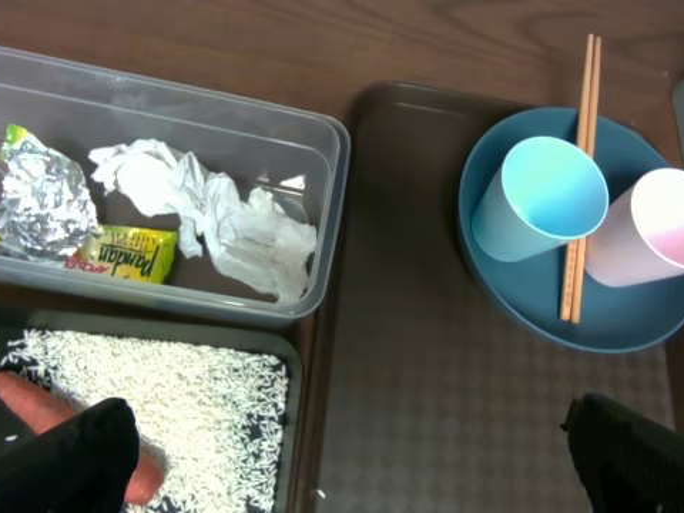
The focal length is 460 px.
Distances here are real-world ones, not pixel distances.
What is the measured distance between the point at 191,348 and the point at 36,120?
199 millimetres

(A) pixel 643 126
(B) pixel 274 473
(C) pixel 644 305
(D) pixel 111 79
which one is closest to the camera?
(D) pixel 111 79

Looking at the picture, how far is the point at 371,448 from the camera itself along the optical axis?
32.2 cm

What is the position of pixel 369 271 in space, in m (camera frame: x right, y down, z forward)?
(0.022, 0.012, 0.365)

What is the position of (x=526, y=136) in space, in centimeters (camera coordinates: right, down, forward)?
(15.4, -10.0, 38.3)

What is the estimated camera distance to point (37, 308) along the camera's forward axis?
12.80 inches

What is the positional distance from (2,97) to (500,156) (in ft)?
1.204

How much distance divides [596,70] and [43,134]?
439 millimetres

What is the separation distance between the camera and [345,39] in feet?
1.453

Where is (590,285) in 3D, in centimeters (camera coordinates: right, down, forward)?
(20.6, 2.4, 37.8)

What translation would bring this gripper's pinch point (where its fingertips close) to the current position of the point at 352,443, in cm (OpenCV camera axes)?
(0.7, 9.7, 22.6)

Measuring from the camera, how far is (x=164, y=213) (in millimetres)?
352

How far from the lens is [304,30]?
1.444 ft

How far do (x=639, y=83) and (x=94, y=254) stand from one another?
1.756ft

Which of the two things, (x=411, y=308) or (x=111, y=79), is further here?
(x=411, y=308)

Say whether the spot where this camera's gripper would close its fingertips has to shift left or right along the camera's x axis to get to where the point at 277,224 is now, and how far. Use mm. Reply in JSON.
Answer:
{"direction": "left", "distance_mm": 46}

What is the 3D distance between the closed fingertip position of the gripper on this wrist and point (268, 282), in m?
0.247

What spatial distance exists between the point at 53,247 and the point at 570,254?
0.389 metres

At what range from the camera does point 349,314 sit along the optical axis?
13.86 inches

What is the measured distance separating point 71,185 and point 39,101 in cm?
5.9

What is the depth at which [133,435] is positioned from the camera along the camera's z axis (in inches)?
3.81

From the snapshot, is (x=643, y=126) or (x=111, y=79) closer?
(x=111, y=79)

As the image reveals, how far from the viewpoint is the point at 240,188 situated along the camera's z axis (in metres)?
0.356

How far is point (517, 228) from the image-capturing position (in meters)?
0.310

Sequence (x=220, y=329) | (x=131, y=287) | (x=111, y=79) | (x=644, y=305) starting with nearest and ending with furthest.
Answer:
(x=131, y=287) < (x=111, y=79) < (x=220, y=329) < (x=644, y=305)

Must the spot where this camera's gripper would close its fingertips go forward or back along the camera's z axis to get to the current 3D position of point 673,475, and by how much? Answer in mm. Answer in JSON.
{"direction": "back", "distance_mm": 29}

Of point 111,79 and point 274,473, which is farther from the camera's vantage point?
point 274,473
